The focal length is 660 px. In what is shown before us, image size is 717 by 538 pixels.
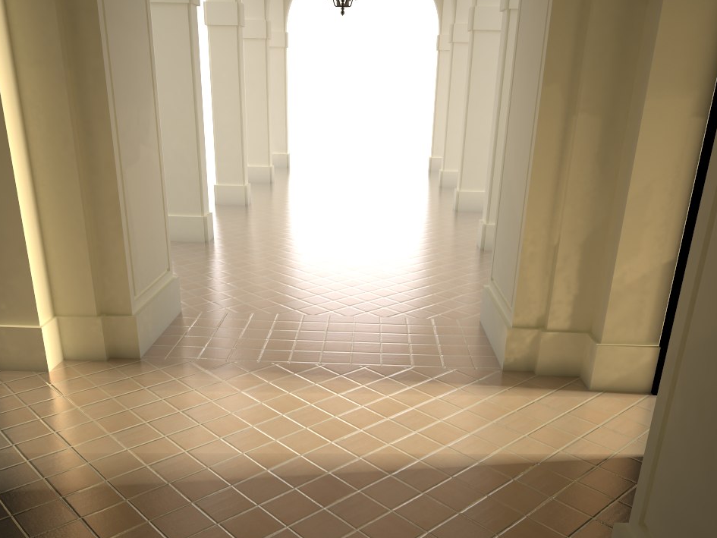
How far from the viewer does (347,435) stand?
4977 millimetres

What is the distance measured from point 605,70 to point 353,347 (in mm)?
3310

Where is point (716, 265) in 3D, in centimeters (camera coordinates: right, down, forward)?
(140, -1, 266)

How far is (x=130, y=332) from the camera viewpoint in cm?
630

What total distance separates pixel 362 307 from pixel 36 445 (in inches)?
168

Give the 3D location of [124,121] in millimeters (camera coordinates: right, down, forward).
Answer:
(-2106, -1310, 6198)

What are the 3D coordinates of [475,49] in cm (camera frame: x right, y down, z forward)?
(235, -437, 1431)

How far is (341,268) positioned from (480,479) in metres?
5.82

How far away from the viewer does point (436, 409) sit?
546 cm

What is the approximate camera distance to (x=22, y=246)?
575 centimetres

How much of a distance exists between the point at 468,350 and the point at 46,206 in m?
4.20

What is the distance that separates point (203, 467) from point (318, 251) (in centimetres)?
670

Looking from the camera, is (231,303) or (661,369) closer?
(661,369)

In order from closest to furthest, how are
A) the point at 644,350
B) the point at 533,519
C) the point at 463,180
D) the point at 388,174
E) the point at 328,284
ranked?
1. the point at 533,519
2. the point at 644,350
3. the point at 328,284
4. the point at 463,180
5. the point at 388,174

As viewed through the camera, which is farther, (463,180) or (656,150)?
(463,180)

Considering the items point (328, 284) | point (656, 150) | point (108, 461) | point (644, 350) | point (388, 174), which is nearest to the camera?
point (108, 461)

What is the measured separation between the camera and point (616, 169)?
5.79m

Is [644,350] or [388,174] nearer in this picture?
[644,350]

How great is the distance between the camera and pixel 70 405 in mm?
5339

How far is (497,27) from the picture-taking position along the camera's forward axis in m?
14.2

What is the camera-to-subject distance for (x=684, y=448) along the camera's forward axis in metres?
2.76

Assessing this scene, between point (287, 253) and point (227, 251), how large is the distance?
0.96 metres

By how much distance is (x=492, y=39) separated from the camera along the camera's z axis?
46.8ft
